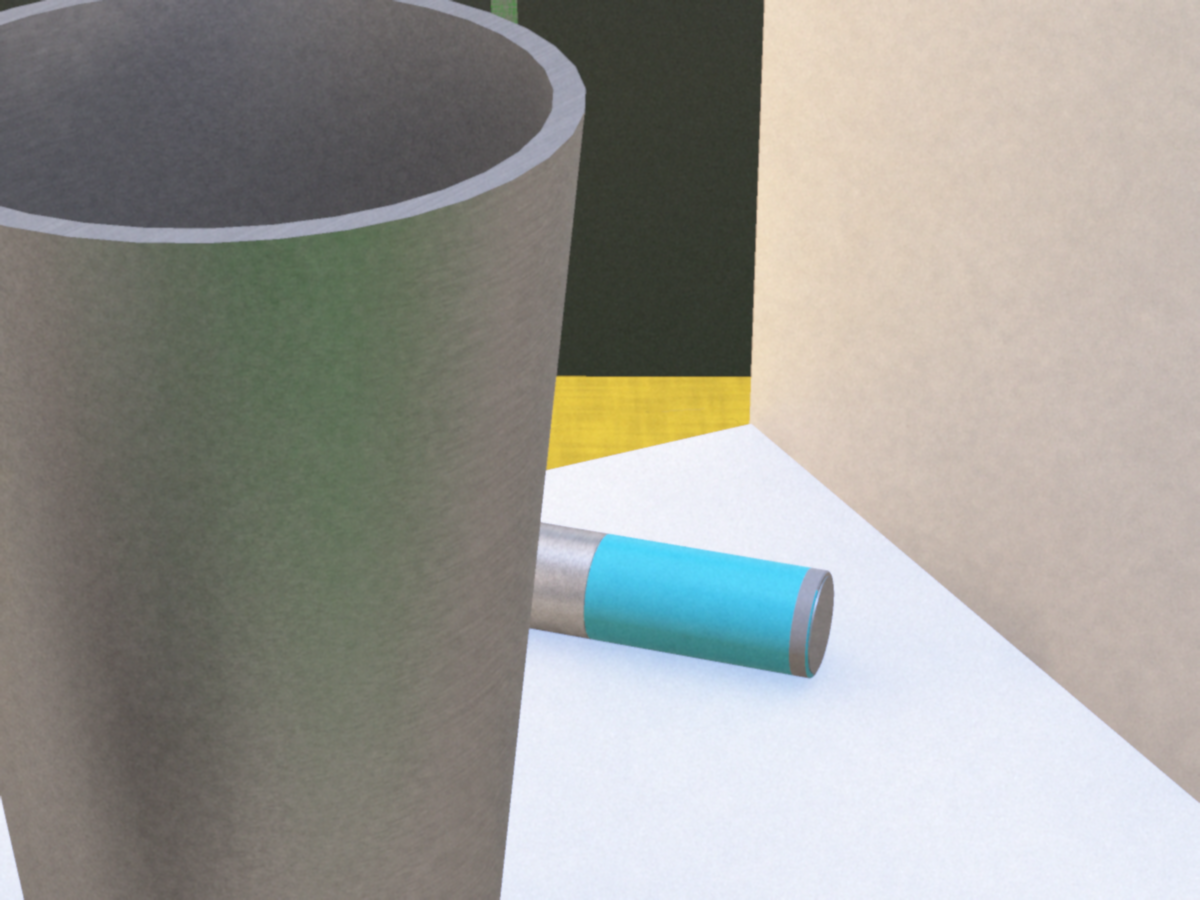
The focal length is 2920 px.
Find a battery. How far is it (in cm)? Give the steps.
Position in the image: (682, 600)
Opposite edges: (672, 653), (690, 547)
Span in the image = √((690 − 672)² + (653 − 547)²) = 108 px
True span ≈ 1.4 cm
Distance = focal length × true span / span in the image = 2920 × 1.4 / 108 = 37.9 cm
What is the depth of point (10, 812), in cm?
29.2
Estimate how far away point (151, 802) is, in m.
0.28
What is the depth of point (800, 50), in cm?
40.8
